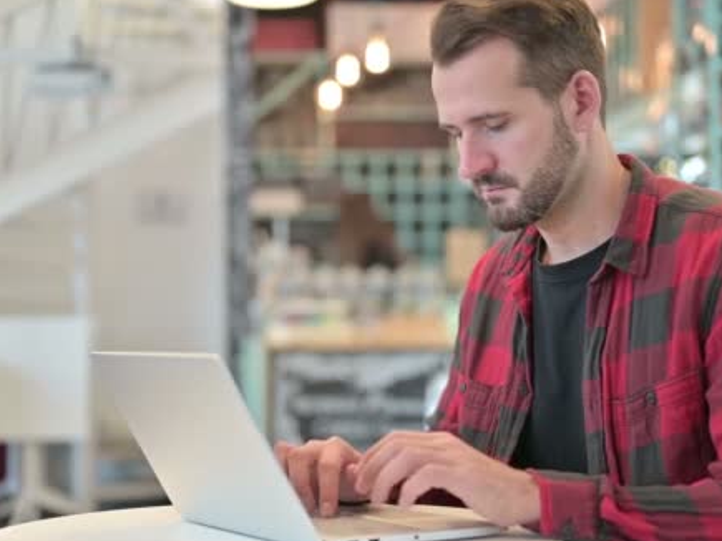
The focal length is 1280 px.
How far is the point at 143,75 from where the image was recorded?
29.9 ft

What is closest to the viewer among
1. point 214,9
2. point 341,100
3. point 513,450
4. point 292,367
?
point 513,450

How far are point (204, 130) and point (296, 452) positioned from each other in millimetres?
7836

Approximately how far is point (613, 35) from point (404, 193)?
253 cm

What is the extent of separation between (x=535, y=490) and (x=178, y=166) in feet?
26.5

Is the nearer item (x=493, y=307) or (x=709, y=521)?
(x=709, y=521)

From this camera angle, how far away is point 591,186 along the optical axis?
1.61 m

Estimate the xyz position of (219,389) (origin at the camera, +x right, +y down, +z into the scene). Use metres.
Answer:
(-0.14, 0.12, 1.25)

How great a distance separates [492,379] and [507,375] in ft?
0.15

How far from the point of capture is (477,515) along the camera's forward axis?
145 centimetres

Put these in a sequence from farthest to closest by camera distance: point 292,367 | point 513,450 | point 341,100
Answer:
point 341,100, point 292,367, point 513,450

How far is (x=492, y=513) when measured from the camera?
131cm

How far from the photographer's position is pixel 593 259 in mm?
1625

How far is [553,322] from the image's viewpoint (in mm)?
1672

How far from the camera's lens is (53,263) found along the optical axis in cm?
799

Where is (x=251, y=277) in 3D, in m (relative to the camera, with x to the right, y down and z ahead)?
(-0.60, 0.04, 7.04)

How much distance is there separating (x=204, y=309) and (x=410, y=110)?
121 inches

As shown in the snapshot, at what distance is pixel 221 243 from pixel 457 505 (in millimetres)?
7591

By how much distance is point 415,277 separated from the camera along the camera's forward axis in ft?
31.1

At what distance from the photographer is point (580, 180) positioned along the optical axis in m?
1.60

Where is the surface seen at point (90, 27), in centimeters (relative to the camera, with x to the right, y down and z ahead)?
(-165, -149, 783)

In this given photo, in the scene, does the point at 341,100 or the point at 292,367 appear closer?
the point at 292,367

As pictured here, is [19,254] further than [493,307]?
Yes
